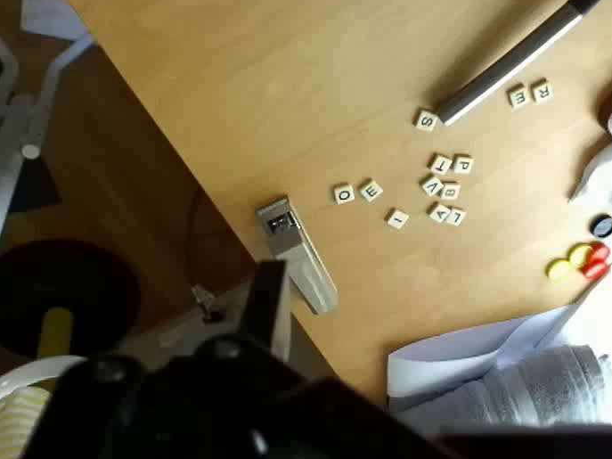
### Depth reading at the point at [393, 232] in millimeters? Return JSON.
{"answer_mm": 692}

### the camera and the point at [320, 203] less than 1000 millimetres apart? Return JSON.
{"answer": true}

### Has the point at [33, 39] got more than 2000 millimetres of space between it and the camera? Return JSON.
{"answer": false}

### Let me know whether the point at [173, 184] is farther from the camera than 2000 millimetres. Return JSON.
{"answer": false}

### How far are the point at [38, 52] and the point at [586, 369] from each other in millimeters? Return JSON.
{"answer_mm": 1009}

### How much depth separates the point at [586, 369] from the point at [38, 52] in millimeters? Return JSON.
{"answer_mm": 366}

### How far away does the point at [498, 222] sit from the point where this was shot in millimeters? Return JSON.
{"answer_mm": 715}

